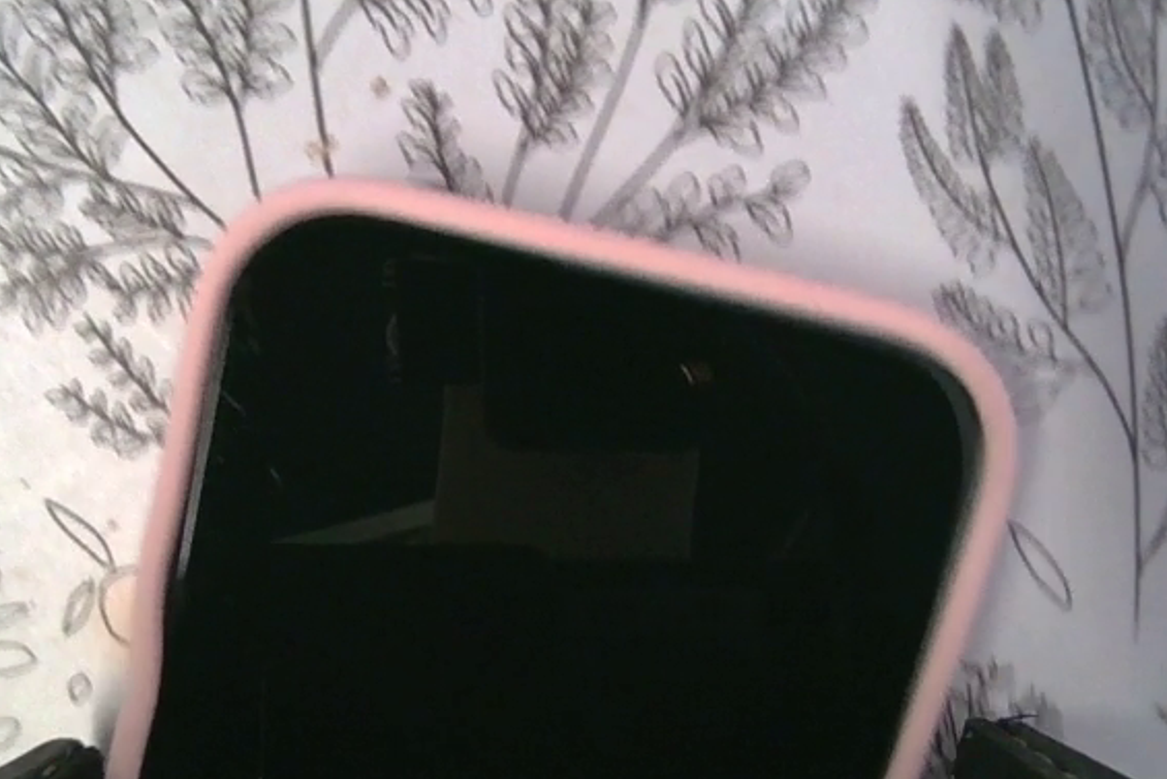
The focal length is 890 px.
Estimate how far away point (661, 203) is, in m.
0.087
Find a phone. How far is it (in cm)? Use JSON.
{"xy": [575, 527], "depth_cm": 9.0}
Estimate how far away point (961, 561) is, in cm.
9.0
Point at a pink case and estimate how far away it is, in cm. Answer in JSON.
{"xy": [765, 290], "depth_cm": 8.5}
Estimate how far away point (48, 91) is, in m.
0.087
